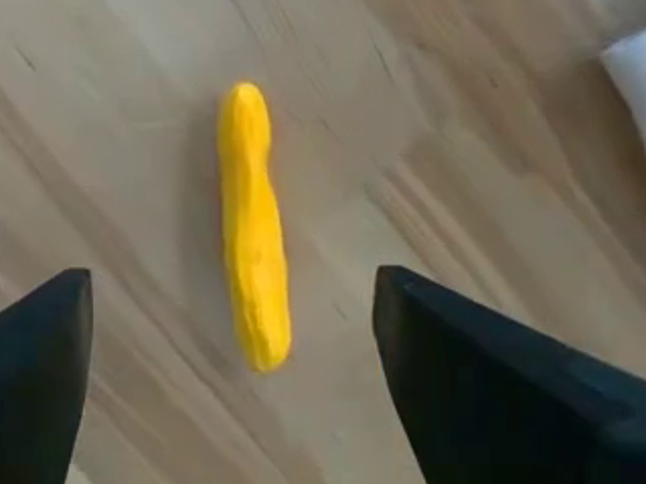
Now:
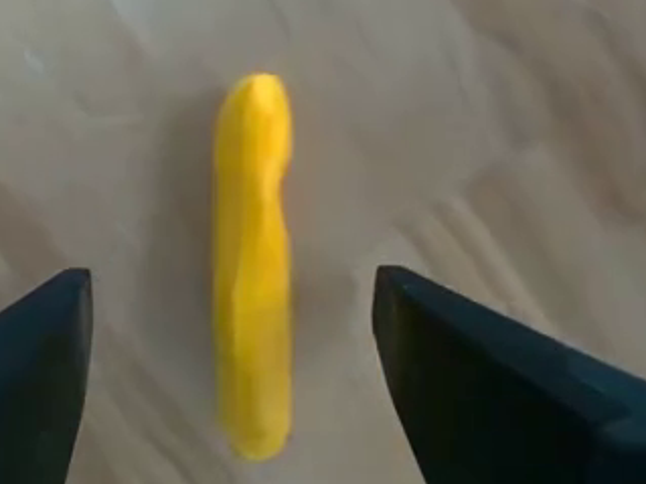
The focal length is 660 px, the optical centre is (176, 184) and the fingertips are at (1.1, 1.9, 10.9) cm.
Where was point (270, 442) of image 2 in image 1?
[274, 353]
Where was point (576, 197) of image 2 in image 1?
[488, 156]
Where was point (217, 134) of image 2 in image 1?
[218, 130]
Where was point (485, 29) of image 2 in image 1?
[403, 37]
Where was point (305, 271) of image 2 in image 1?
[292, 225]
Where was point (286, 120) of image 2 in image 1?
[265, 115]
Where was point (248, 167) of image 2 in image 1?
[241, 153]
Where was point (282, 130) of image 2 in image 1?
[262, 123]
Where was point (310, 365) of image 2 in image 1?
[302, 296]
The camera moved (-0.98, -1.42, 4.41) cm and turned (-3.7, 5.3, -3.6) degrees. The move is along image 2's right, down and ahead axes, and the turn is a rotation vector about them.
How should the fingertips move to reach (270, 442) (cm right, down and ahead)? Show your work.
Match in image 1: (274, 353)
Lens distortion: small
Corrected for the turn = (274, 353) rotated by (3.7, -5.3, 3.6) degrees = (202, 311)
Disparity in y = 311 - 442 = -131 px
Pixels from centre = 311 - 184 = 127 px
Depth = (focal length × move down - pixels from centre × move ahead) / disparity = (660 × (-1.42) - 127 × 4.41) / (-131) = (-937.2 - 560.07) / (-131) = -1497.27 / (-131) = 11.4 cm
Right of the camera = (x - centre x) × depth / focal length = (270 - 176) × 11.4 / 660 = 1.6 cm
Down from the camera = (y - centre y) × depth / focal length = (442 - 184) × 11.4 / 660 = 4.5 cm
Offset = (right, down, depth) - fingertips = (1.6, 4.5, 11.4) - (1.1, 1.9, 10.9) = (0.5, 2.6, 0.5) cm
Between the fingers? no
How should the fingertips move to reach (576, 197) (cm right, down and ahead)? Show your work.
Match in image 1: (488, 156)
Lens distortion: small
Corrected for the turn = (488, 156) rotated by (3.7, -5.3, 3.6) degrees = (420, 132)
Disparity in x = 420 - 576 = -156 px
Pixels from centre = 420 - 176 = 244 px
Depth = (focal length × move right - pixels from centre × move ahead) / disparity = (660 × (-0.98) - 244 × 4.41) / (-156) = (-646.8 - 1076.04) / (-156) = -1722.84 / (-156) = 11.0 cm
Right of the camera = (x - centre x) × depth / focal length = (576 - 176) × 11.0 / 660 = 6.7 cm
Down from the camera = (y - centre y) × depth / focal length = (197 - 184) × 11.0 / 660 = 0.2 cm
Offset = (right, down, depth) - fingertips = (6.7, 0.2, 11.0) - (1.1, 1.9, 10.9) = (5.6, -1.7, 0.1) cm
Between the fingers? no
